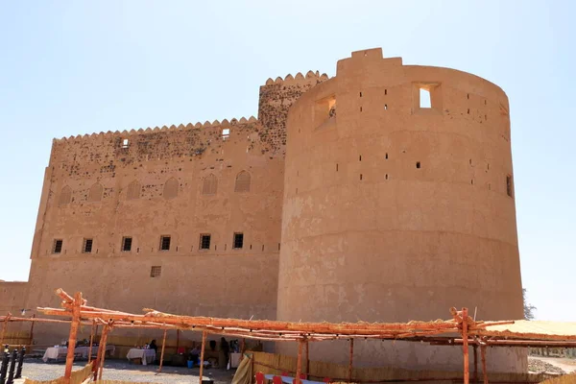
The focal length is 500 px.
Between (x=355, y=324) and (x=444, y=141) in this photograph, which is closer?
(x=355, y=324)

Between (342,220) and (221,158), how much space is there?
8769mm

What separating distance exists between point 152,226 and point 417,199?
40.4ft

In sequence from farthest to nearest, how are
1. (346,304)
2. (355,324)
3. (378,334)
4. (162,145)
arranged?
(162,145)
(346,304)
(378,334)
(355,324)

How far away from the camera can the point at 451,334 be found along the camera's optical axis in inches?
482

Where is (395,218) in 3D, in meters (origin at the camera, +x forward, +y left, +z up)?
(13.08, -2.80, -0.69)

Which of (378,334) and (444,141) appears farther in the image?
(444,141)

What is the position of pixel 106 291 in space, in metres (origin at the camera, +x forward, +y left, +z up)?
(21.16, 7.69, -4.20)

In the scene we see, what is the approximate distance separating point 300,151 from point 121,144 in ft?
36.8

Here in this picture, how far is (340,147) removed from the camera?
14359 mm

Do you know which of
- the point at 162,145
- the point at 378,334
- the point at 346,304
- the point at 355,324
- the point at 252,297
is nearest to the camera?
the point at 355,324

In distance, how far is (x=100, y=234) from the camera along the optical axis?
22.1 m

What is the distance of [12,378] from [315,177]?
914 cm

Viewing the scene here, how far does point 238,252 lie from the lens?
1947 cm

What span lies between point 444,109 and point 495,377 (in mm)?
7032

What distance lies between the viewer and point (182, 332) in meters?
19.3

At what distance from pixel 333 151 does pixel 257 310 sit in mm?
7367

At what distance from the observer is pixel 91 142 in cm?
2388

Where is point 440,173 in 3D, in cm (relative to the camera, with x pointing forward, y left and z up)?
(1341, -408, 50)

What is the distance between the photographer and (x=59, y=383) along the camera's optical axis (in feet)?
25.1

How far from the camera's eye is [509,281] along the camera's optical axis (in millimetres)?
13703

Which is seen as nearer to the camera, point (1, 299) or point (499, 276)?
point (499, 276)

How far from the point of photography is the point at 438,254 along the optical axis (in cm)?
1279
